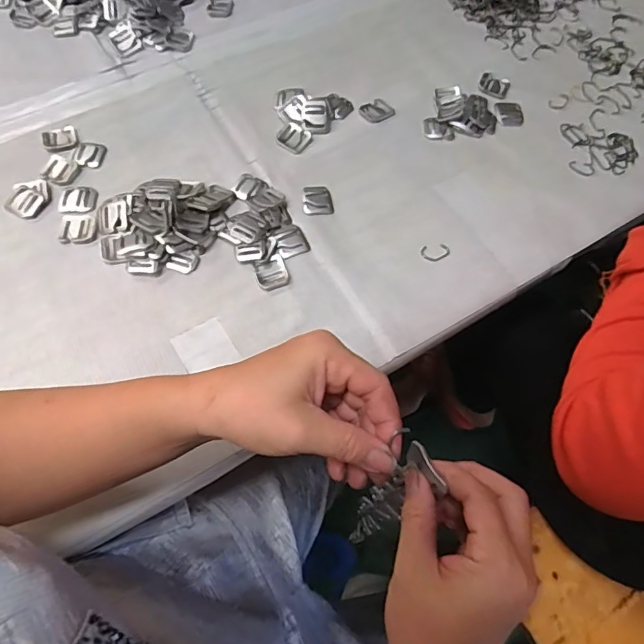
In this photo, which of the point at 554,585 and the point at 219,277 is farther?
the point at 554,585

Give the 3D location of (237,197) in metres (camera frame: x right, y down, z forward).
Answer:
(-0.087, -0.128, 0.504)

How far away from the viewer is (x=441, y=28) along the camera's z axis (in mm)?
641

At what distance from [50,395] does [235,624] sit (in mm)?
215

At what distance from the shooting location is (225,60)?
599 millimetres

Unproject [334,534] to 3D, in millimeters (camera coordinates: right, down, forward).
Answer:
(28, 470, 1082)

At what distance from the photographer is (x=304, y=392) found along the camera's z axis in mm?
266

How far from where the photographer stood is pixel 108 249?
47.6 centimetres

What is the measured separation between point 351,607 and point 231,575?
0.205 meters

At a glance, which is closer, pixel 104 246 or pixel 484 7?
pixel 104 246

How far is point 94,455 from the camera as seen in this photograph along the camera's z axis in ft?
0.941

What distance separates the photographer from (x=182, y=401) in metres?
0.272

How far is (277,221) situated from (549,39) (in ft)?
1.496

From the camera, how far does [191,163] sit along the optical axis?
525 millimetres

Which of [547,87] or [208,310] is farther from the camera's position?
[547,87]

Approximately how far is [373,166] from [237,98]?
0.608ft

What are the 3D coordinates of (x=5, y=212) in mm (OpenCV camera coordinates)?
(-316, -109, 490)

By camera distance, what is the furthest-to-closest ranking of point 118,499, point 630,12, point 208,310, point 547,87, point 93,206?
point 630,12, point 547,87, point 93,206, point 208,310, point 118,499

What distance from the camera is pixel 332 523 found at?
1095 mm

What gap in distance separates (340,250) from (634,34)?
52.6 centimetres

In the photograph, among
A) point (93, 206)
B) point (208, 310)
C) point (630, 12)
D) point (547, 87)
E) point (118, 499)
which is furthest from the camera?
point (630, 12)

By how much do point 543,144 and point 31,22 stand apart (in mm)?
646

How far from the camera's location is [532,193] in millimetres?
529
